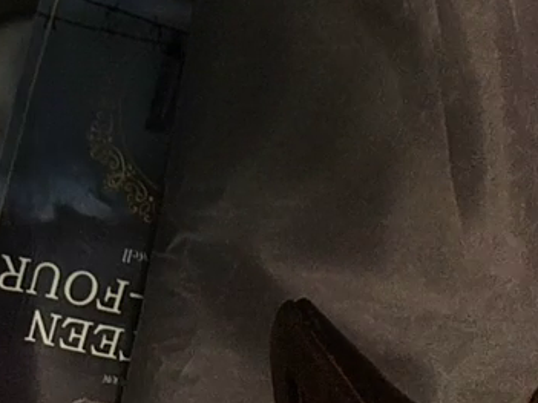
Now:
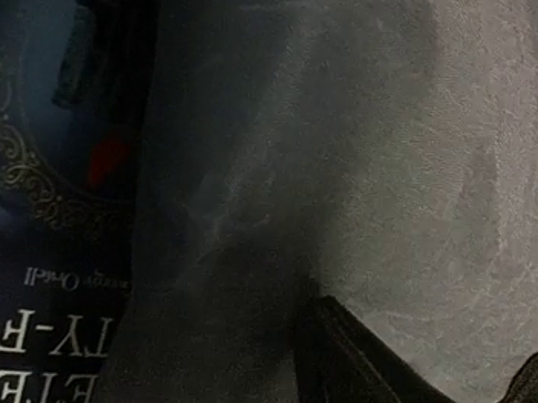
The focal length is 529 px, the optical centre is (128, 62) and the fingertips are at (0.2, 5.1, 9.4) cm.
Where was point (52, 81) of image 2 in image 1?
[145, 113]
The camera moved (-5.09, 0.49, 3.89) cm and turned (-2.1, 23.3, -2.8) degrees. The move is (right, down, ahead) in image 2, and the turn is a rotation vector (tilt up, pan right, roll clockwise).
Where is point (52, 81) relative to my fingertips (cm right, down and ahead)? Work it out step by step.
In image 1: (145, 113)
Lens distortion: small
Corrected for the turn = (145, 113) rotated by (2.1, -23.3, 2.8) degrees = (-82, 92)
Parallax in x = -82 - 52 = -134 px
Pixels from centre = -82 - 128 = -210 px
Depth = (focal length × move right - pixels from centre × move ahead) / parallax = (529 × (-5.09) - (-210) × 3.89) / (-134) = (-2692.61 - (-816.9)) / (-134) = -1875.71 / (-134) = 14.0 cm
Right of the camera = (x - centre x) × depth / focal length = (52 - 128) × 14.0 / 529 = -2.0 cm
Down from the camera = (y - centre y) × depth / focal length = (81 - 62) × 14.0 / 529 = 0.5 cm
Offset = (right, down, depth) - fingertips = (-2.0, 0.5, 14.0) - (0.2, 5.1, 9.4) = (-2.2, -4.6, 4.6) cm
If I closed now, would that point be between the fingertips? no
